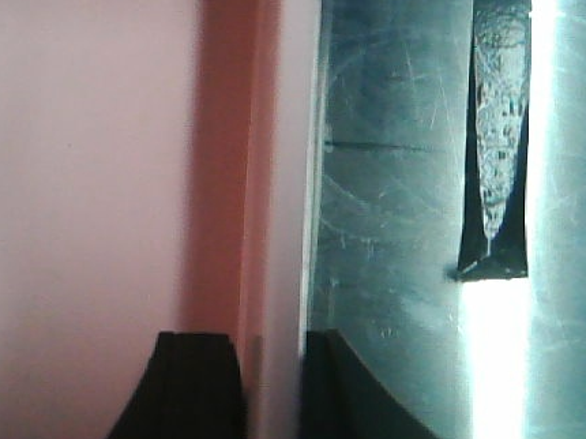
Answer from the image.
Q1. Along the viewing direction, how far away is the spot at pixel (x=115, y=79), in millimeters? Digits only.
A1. 184

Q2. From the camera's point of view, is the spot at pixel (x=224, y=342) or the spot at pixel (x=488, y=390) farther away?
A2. spot at pixel (x=488, y=390)

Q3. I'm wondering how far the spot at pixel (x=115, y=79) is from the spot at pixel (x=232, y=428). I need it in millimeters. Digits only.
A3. 127

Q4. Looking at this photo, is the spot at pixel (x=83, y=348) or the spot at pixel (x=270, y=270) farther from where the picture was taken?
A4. spot at pixel (x=83, y=348)

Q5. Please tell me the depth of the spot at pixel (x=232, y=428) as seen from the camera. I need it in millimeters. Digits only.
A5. 84

